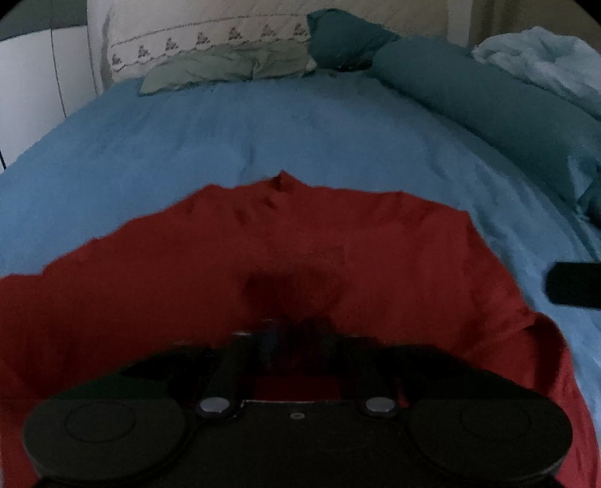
### Tell me the distance from the viewpoint to the spot at (195, 29). (Unit: centimetres)
From the lens, the spot at (195, 29) is about 95.3 centimeters away.

### I need to know which is nearer the camera, the spot at (199, 110) or the spot at (393, 186).
When the spot at (199, 110) and the spot at (393, 186) are compared by distance to the camera, the closer is the spot at (393, 186).

### What's the camera's distance to the spot at (80, 238) (centimetres)?
The estimated depth of the spot at (80, 238) from the camera is 25.3 centimeters.

### Please report the distance between the lens and the spot at (458, 170). (Unit: centimetres)
The image puts the spot at (458, 170) at a depth of 36.1 centimeters.

### camera to the spot at (440, 121) distance pls
(Unit: centimetres)
Along the camera's viewing axis, the spot at (440, 121) is 52.5 centimeters out.

